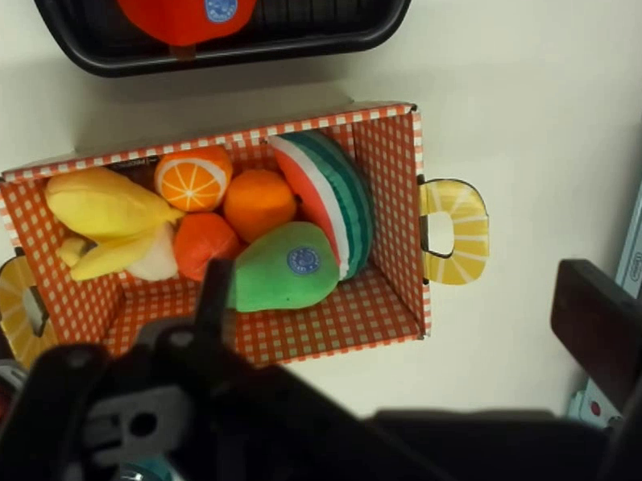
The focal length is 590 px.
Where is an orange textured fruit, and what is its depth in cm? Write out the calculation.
Pixel: (194, 172)
Opposite edges: (155, 178), (230, 178)
Size in pixels = 230 - 155 = 75 px
Real size ≈ 5.4 cm
Distance from the camera = focal length * real size / size in pixels = 590 * 5.4 / 75 = 42.5 cm
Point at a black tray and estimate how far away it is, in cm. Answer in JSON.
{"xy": [337, 19], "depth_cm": 42.1}
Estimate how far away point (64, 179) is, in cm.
38.3
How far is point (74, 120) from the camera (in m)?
0.441
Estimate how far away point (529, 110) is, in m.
0.476
